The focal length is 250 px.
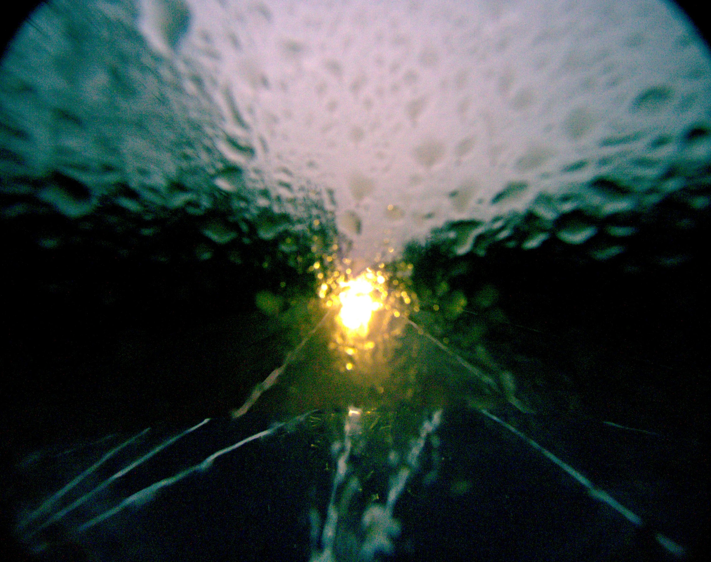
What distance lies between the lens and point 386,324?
9.48 meters

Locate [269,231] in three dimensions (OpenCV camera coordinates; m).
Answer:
(-10.01, -6.00, 28.56)

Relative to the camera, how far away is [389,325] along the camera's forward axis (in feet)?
30.9

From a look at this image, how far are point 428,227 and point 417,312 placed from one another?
29086 mm

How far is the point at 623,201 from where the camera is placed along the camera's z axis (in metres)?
14.5

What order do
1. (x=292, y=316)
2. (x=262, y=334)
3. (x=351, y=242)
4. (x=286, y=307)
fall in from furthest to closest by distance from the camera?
(x=351, y=242), (x=286, y=307), (x=292, y=316), (x=262, y=334)

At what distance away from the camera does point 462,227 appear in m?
37.0

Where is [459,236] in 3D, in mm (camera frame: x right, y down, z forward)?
(15629, -7185, 38166)

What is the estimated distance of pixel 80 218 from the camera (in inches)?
390

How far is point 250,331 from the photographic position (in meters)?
9.27

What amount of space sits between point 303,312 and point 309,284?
1355 inches

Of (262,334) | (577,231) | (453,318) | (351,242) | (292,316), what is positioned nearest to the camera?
(262,334)

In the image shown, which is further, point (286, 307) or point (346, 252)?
point (346, 252)

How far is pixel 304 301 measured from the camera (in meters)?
21.9

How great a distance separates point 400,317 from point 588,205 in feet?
59.0

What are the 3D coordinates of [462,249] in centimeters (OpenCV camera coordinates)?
(1385, -449, 3286)

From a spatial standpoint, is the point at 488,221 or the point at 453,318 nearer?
the point at 453,318

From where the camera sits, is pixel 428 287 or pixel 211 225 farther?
pixel 428 287

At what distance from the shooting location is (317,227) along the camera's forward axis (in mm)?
44192

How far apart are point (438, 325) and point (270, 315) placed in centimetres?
881

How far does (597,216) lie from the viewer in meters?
18.9

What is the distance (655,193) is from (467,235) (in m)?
19.3

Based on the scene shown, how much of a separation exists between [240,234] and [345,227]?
3142cm
